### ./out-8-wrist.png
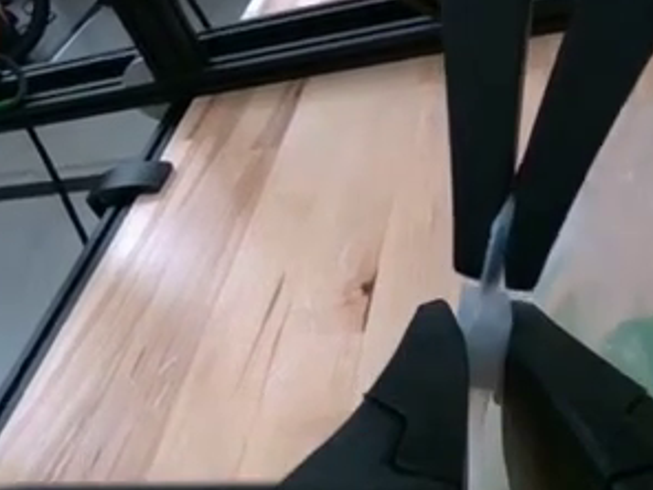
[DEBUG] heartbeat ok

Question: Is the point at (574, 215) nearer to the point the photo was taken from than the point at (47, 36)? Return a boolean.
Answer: true

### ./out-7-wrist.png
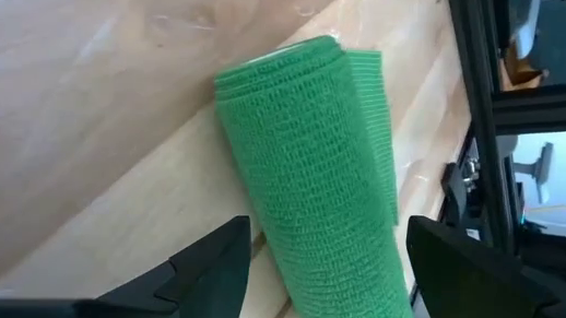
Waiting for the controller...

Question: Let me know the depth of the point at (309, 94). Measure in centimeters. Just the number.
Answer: 10.7

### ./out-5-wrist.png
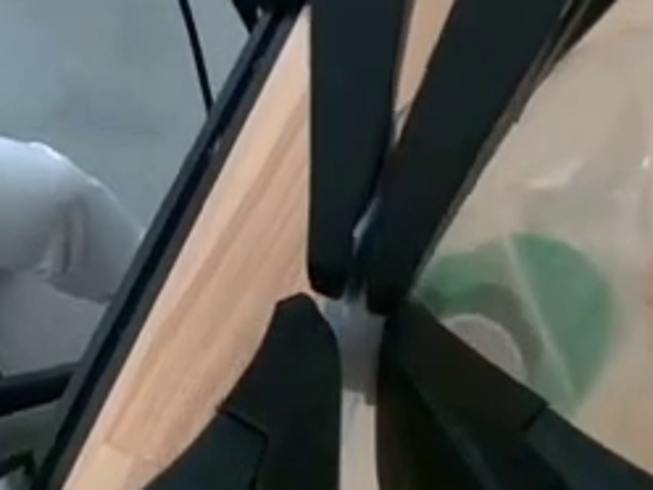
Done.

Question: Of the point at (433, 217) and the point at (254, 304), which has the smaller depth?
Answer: point at (433, 217)

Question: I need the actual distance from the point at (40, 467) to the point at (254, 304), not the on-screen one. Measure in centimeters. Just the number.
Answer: 10.0

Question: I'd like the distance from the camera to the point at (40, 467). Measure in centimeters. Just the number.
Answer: 31.4

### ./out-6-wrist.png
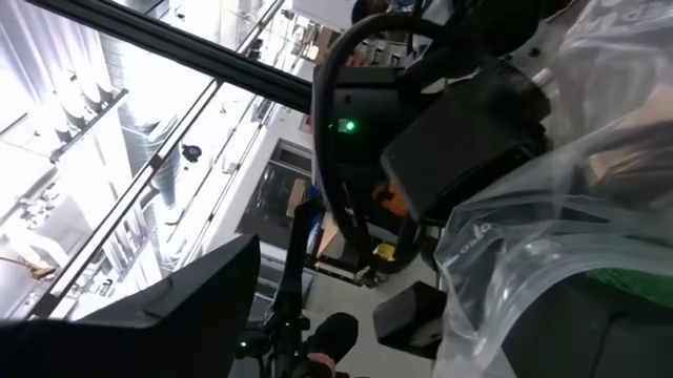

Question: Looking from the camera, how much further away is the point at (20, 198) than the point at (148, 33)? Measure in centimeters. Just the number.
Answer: 191.9

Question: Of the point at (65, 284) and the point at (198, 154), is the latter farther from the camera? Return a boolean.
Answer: true

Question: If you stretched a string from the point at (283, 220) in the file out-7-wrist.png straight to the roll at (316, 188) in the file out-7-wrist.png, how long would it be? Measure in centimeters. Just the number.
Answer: 1.6

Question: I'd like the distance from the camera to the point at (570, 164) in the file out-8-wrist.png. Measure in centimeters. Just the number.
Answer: 9.0

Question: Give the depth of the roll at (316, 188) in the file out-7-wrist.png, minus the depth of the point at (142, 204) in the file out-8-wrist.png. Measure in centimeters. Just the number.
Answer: -36.4

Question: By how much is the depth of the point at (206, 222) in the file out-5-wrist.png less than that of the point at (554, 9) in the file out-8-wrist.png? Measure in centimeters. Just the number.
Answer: 9.6

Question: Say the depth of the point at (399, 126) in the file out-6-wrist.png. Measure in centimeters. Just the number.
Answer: 17.6

